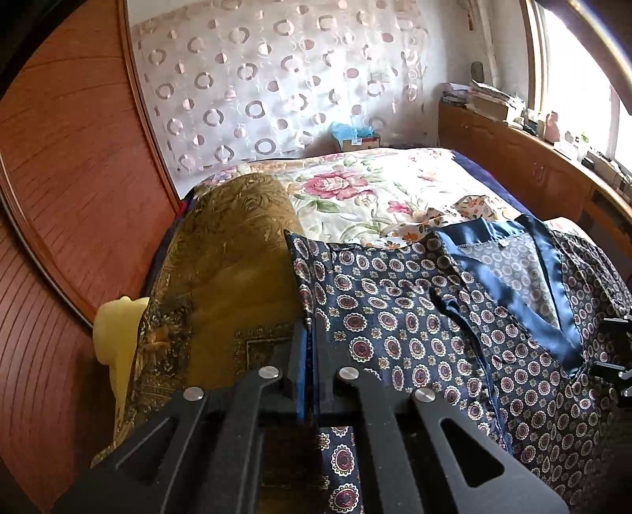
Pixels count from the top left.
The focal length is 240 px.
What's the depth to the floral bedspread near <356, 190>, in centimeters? around 92cm
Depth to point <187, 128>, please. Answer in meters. around 1.48m
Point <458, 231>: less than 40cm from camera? yes
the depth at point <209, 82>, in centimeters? around 128cm
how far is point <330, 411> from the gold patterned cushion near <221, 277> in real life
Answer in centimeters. around 15cm
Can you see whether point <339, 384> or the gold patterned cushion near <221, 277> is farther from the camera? the gold patterned cushion near <221, 277>
